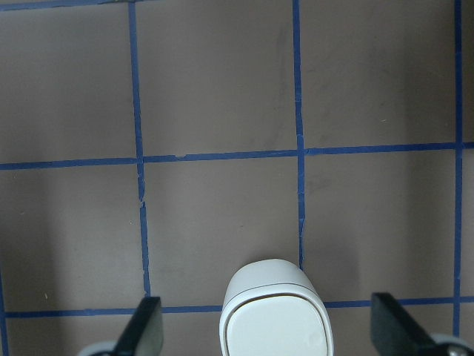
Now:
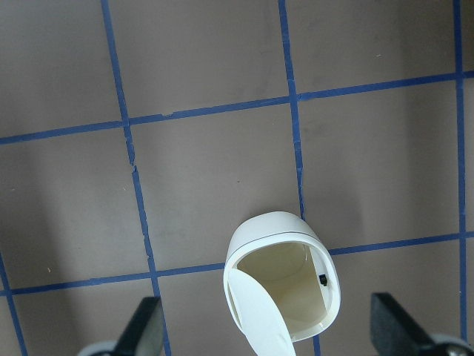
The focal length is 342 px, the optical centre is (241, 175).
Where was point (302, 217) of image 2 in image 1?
[300, 267]
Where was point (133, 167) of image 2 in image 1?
[142, 202]
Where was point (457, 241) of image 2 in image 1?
[451, 305]
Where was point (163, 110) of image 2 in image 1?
[176, 151]
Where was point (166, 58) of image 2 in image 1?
[185, 105]
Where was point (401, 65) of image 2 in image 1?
[404, 131]
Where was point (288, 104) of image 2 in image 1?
[295, 157]
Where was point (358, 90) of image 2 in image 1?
[362, 150]
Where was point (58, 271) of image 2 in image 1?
[55, 298]
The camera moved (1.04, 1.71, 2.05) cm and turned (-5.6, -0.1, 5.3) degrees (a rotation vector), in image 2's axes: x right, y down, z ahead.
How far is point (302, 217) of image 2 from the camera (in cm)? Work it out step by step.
In image 1: (300, 267)
Lens distortion: small
Corrected for the turn = (300, 267) rotated by (5.6, 0.1, -5.3) degrees = (306, 226)
Shift in y = 226 − 217 = 9 px, too small to triangulate
Estimated depth ≈ 52.2 cm
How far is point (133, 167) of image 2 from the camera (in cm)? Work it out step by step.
In image 1: (142, 202)
Lens distortion: small
Corrected for the turn = (142, 202) rotated by (5.6, 0.1, -5.3) degrees = (144, 178)
Shift in x = 144 − 133 = 11 px
Pixels from centre = 144 − 241 = -97 px
Depth = (focal length × move right − pixels from centre × move ahead) / shift = (342 × 1.04 − (-97) × 2.05) / 11 = (355.68 − (-198.85)) / 11 = 554.53 / 11 = 50.4 cm
